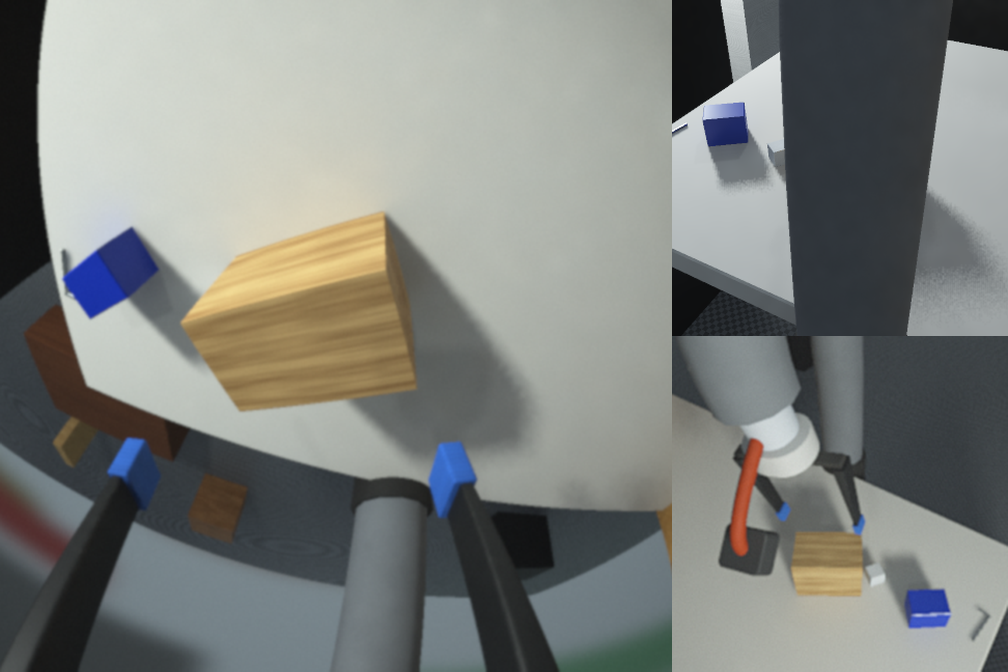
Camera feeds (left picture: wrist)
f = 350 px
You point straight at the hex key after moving eight inches to the left and one inch up.
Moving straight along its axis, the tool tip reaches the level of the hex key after six inches.
